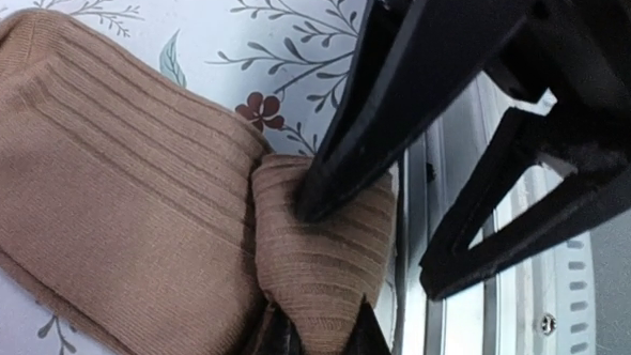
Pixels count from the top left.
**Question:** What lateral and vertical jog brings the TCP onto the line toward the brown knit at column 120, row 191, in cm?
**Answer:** Left 6.1 cm, up 2.9 cm

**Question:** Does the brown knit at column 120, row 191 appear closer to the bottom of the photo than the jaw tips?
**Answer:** No

